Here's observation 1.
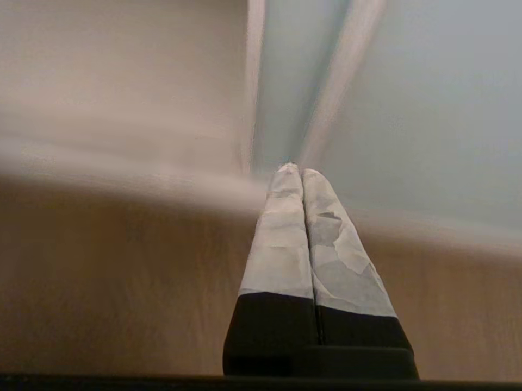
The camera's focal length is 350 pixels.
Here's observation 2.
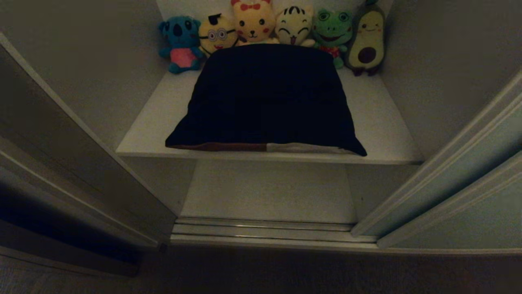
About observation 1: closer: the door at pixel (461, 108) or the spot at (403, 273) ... door at pixel (461, 108)
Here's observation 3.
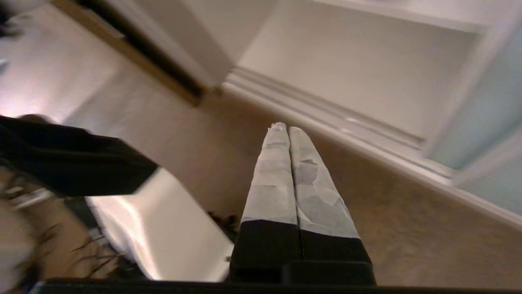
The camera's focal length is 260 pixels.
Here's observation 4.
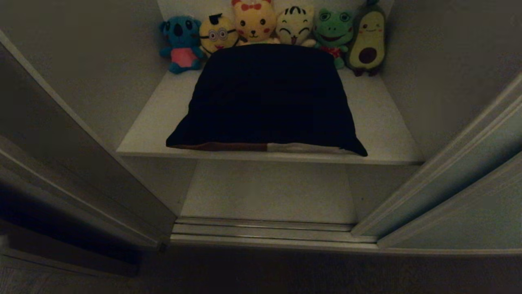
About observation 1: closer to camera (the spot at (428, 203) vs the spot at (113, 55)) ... spot at (428, 203)
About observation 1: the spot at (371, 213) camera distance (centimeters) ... 72
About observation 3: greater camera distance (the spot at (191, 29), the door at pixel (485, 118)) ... spot at (191, 29)
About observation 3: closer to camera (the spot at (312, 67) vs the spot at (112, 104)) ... spot at (312, 67)
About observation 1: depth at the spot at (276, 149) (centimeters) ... 62
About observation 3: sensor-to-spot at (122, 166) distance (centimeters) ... 28
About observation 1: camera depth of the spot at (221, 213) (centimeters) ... 72
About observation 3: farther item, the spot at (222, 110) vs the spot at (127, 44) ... spot at (222, 110)
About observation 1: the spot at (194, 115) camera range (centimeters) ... 75
